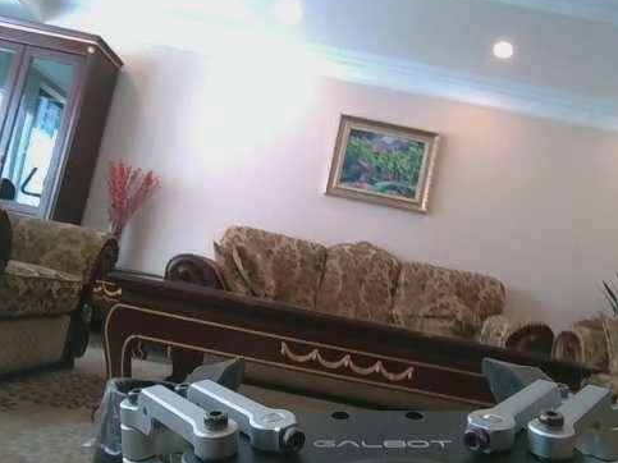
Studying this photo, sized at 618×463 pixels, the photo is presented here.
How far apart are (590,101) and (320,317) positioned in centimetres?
337.2

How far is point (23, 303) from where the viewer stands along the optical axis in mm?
1897

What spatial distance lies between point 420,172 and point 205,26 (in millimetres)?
2068

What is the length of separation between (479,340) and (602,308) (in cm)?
125.2

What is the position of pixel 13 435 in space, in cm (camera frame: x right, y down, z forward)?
(-85.2, 59.2, 146.9)

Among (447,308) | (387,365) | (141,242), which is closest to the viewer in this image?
(387,365)

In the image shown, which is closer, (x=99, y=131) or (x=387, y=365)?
(x=387, y=365)

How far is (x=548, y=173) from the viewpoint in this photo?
3.848 metres

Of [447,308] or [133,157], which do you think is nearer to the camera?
[447,308]

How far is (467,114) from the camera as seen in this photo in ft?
12.949

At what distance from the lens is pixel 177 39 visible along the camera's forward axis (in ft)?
13.596

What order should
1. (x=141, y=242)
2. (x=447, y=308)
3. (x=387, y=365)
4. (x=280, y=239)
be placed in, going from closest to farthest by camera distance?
(x=387, y=365)
(x=447, y=308)
(x=280, y=239)
(x=141, y=242)

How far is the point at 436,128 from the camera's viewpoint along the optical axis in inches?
155.18

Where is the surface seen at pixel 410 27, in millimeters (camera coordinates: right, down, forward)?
(708, -1422, 3508)

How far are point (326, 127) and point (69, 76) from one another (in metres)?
1.882

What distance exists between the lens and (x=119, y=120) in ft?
13.329

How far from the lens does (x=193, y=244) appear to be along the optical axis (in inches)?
152.42

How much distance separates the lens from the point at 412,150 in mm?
3911

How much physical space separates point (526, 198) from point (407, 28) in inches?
61.77

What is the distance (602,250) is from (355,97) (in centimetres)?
226.9

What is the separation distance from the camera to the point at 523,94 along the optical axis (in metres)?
3.929

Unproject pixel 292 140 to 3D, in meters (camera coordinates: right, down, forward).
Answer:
(-0.124, -0.714, 3.983)

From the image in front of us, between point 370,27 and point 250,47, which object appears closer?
point 370,27
